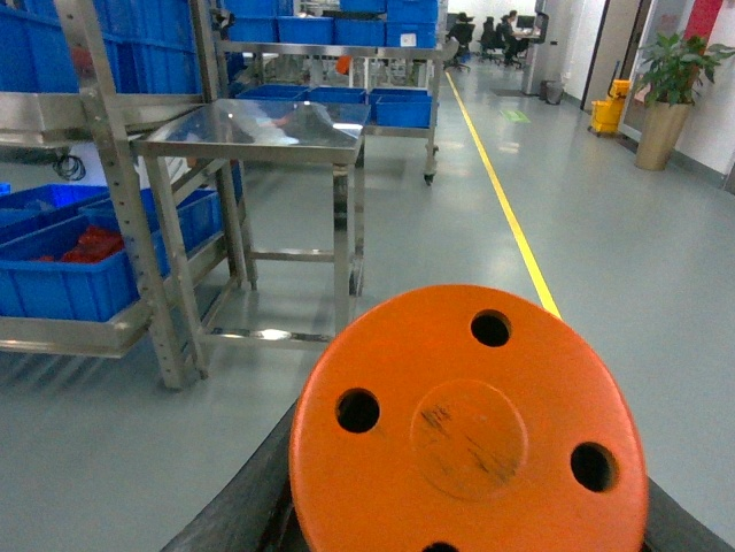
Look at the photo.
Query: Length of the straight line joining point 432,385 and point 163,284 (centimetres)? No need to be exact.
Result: 152 cm
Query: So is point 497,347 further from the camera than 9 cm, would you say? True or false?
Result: false
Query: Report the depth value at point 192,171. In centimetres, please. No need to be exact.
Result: 138 cm
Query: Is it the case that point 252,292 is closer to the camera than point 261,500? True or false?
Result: false
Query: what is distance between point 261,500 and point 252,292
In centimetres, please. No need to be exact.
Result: 203 cm
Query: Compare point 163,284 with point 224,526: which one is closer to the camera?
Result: point 224,526
